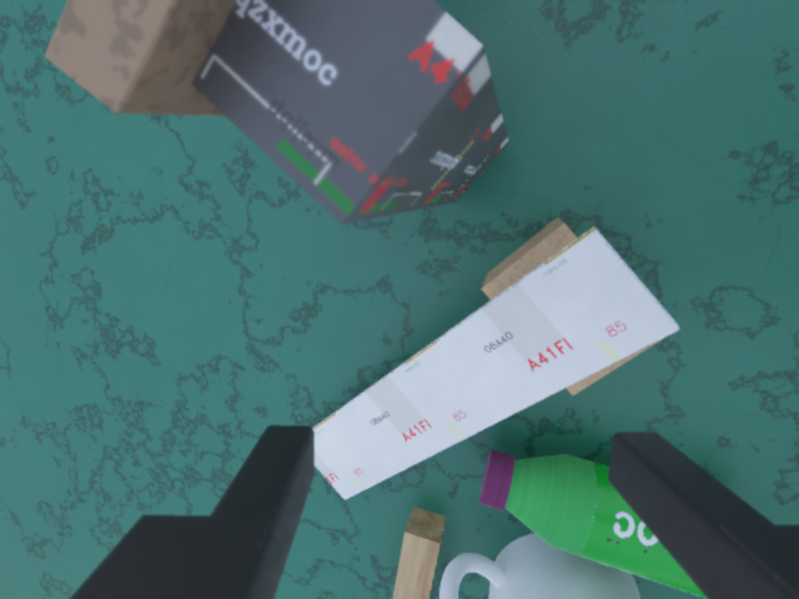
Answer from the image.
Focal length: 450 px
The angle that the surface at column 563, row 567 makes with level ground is 90 degrees.
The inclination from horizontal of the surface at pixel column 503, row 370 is 14 degrees.
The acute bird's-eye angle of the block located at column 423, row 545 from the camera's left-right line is 82 degrees.
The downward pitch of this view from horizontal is 70 degrees.
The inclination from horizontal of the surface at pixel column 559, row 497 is 43 degrees.
